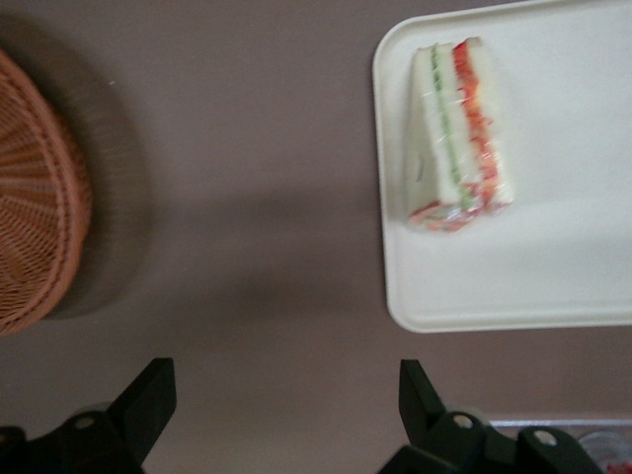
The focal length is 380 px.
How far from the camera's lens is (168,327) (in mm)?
404

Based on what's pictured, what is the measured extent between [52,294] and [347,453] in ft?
1.118

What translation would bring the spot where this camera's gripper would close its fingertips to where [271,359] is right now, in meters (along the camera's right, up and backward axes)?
(-0.038, -0.072, -0.239)

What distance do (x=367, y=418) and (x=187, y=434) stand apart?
0.213 m

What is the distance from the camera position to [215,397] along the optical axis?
426 millimetres

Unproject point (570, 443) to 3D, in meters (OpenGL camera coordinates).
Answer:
(0.062, -0.050, -0.094)

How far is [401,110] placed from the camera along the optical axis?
312mm

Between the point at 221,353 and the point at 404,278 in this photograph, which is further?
the point at 221,353

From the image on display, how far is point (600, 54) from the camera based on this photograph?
28.9 cm

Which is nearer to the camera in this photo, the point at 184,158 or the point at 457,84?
the point at 457,84

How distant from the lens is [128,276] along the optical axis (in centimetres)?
39.1

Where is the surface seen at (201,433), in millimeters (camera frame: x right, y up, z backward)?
(-136, -222, -444)

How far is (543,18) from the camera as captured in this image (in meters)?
0.287

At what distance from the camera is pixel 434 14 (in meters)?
0.294

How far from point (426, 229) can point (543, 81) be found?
0.481ft

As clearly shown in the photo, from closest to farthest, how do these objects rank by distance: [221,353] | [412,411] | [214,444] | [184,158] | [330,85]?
1. [412,411]
2. [330,85]
3. [184,158]
4. [221,353]
5. [214,444]

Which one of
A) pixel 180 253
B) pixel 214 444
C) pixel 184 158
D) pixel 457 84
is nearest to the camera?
pixel 457 84

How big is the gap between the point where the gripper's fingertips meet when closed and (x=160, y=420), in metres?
0.053

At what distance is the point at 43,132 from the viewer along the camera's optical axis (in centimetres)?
29.4

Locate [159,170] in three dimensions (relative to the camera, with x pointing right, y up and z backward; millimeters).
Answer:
(-147, 66, -354)

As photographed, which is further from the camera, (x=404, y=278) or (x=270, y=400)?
(x=270, y=400)

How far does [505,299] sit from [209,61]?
1.100 ft

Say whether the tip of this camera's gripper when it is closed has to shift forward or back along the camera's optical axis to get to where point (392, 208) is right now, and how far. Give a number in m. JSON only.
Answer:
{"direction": "forward", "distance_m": 0.171}

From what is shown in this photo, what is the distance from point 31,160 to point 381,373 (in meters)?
0.392

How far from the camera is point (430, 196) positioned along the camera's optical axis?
26.2 centimetres

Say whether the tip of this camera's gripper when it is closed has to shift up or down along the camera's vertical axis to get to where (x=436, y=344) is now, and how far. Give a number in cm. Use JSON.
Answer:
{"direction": "down", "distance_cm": 4.8}

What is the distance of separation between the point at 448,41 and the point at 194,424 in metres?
0.465
